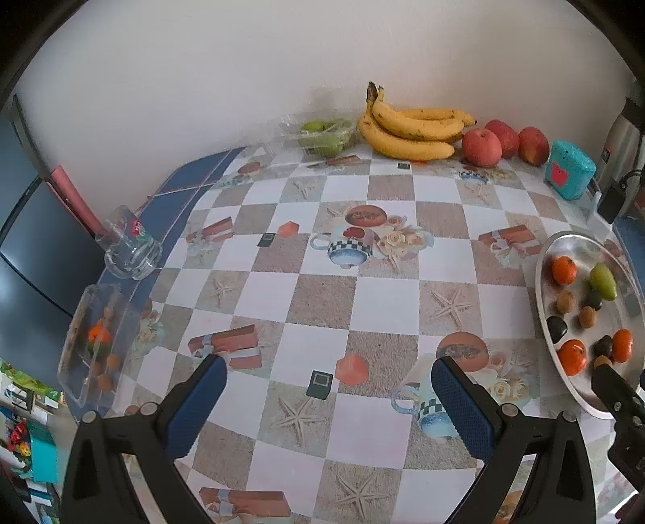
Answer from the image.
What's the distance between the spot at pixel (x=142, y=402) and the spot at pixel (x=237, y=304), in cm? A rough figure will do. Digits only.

19

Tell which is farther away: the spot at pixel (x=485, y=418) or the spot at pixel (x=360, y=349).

spot at pixel (x=360, y=349)

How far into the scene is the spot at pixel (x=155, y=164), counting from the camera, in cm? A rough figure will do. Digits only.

60

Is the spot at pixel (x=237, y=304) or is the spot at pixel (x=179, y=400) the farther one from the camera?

spot at pixel (x=237, y=304)

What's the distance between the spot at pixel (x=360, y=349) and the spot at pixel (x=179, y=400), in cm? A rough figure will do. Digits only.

18

